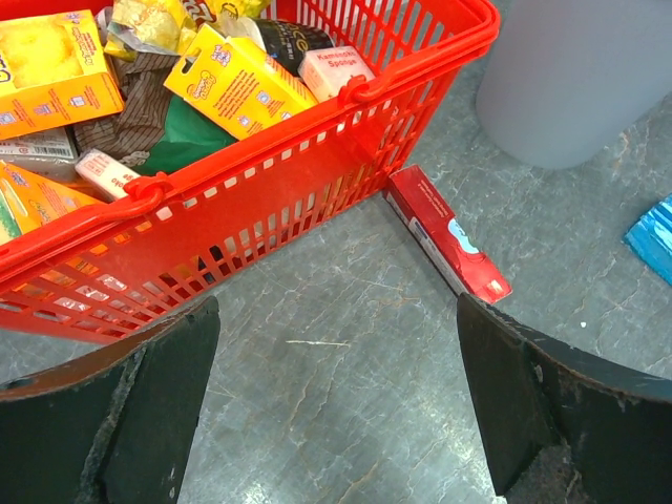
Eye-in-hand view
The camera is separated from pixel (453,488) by 39.7 centimetres.
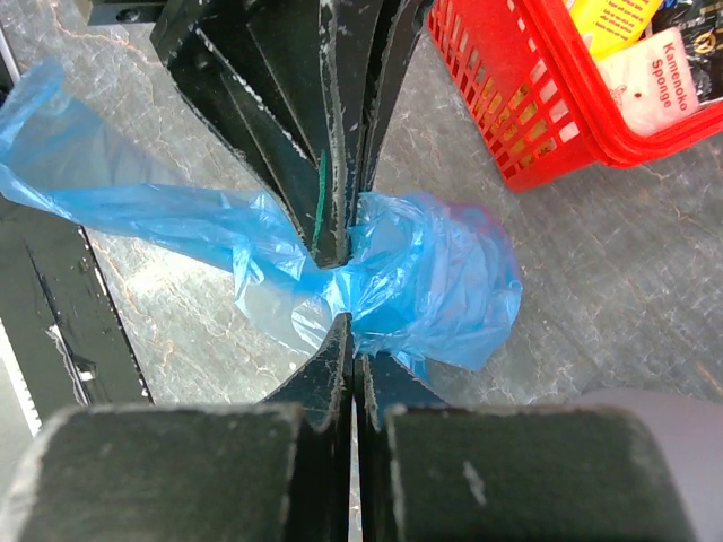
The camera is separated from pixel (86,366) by 46.7 centimetres.
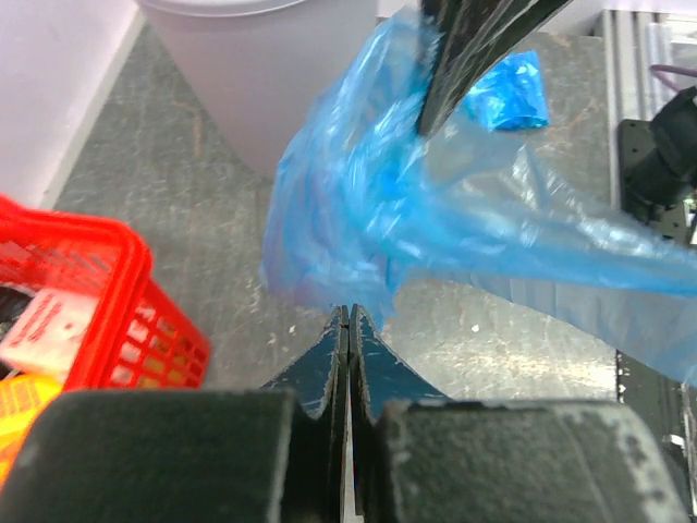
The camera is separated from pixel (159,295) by 32.3 centimetres.
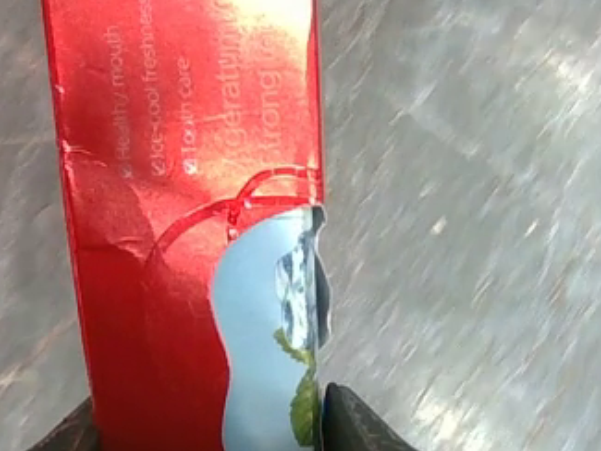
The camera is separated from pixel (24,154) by 22.1 centimetres.
